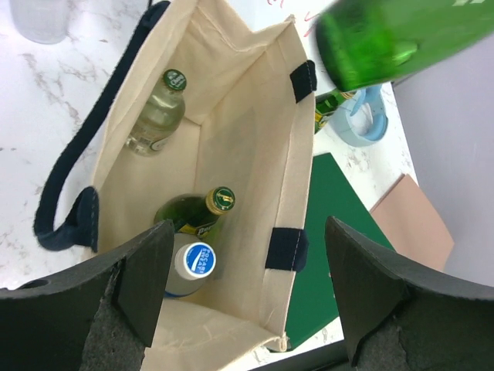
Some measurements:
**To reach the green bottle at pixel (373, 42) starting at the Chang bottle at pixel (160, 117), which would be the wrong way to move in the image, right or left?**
Left.

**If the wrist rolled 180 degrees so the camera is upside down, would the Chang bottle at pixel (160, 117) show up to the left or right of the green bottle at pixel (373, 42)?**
Right.

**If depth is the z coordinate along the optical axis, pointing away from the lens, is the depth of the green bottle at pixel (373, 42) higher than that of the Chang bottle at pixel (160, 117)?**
No.

